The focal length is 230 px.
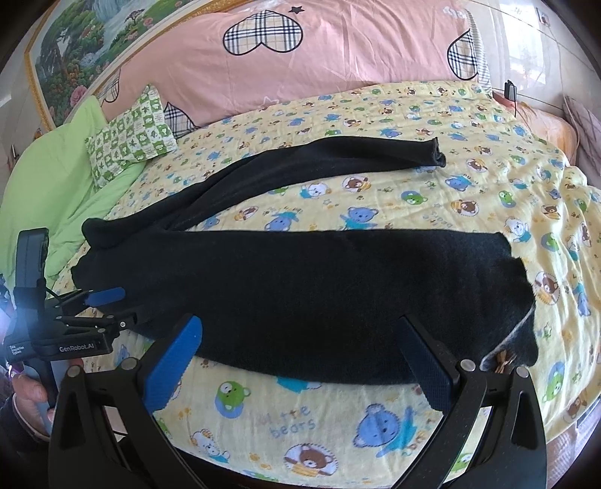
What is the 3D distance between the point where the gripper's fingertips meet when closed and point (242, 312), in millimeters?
59

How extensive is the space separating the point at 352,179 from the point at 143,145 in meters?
0.64

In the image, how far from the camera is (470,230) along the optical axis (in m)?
0.16

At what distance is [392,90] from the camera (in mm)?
434

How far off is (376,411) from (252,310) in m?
0.11

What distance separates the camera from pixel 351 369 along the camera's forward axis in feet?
0.39

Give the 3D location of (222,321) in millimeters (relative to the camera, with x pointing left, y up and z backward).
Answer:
(59, -57, -167)

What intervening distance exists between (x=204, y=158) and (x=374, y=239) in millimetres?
462

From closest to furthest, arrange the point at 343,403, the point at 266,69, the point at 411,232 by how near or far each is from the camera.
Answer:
the point at 343,403 → the point at 411,232 → the point at 266,69

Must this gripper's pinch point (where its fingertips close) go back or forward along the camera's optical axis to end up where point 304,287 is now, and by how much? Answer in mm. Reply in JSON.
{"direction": "forward", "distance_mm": 35}

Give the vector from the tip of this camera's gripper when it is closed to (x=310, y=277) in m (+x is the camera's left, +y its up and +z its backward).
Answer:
(-0.008, 0.015, -0.038)

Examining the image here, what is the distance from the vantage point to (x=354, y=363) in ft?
0.39

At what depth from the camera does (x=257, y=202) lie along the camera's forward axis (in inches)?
11.08

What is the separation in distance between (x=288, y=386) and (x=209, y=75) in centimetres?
70.1

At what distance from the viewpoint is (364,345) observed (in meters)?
0.12

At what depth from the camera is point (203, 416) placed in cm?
12.3

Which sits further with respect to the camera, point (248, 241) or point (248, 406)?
point (248, 241)

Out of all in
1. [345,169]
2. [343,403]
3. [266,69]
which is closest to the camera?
[343,403]

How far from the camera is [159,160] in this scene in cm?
59.1

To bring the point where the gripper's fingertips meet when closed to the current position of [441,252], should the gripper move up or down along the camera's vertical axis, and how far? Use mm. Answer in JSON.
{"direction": "up", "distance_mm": 33}

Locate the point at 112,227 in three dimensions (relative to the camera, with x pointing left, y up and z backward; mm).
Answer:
(323, 36, -307)

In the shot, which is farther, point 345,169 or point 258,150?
point 258,150

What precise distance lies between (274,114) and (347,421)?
0.59 meters

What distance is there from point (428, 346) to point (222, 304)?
0.15 meters

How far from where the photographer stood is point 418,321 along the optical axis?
9.2 cm

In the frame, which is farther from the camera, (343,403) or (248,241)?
(248,241)

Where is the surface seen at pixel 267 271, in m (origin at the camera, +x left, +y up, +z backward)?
(0.024, -0.019, -0.184)
